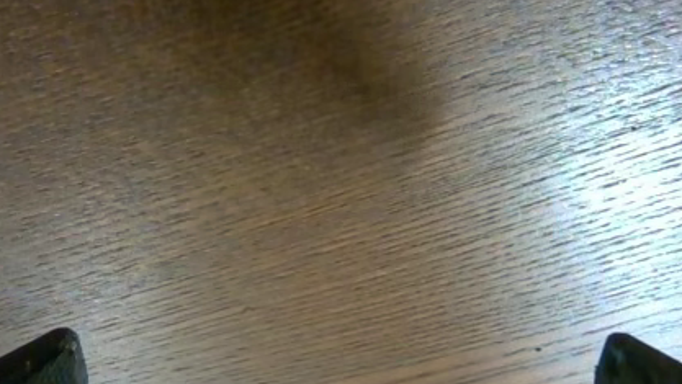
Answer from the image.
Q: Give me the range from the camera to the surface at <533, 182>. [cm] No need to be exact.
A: 13
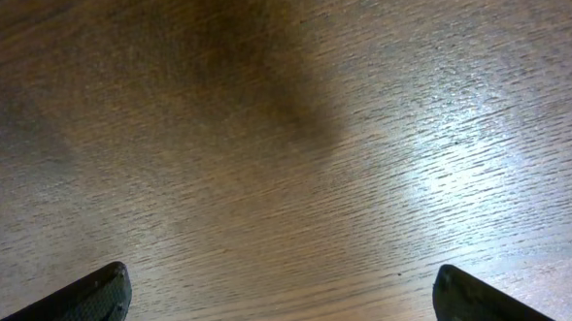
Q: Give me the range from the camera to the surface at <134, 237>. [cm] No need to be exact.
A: 14
